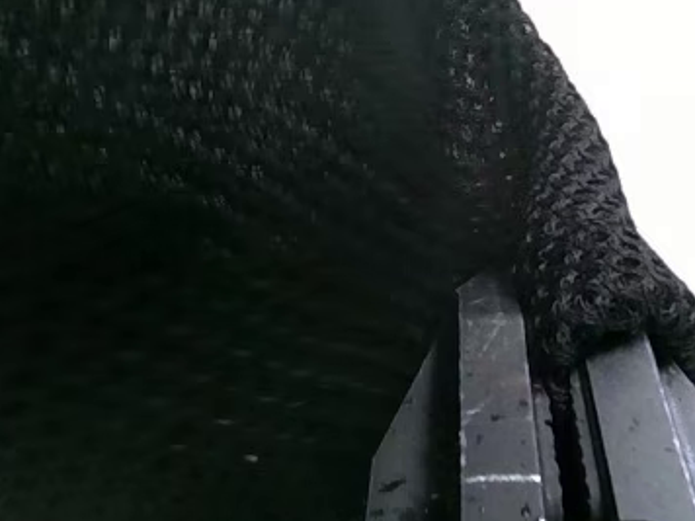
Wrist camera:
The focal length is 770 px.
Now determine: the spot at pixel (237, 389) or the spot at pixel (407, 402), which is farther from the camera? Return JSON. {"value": "spot at pixel (237, 389)"}
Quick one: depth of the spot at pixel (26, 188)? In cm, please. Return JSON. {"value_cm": 8.6}
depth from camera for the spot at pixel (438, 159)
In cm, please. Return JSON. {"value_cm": 9.3}
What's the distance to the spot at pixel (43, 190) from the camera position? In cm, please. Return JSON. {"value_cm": 8.7}
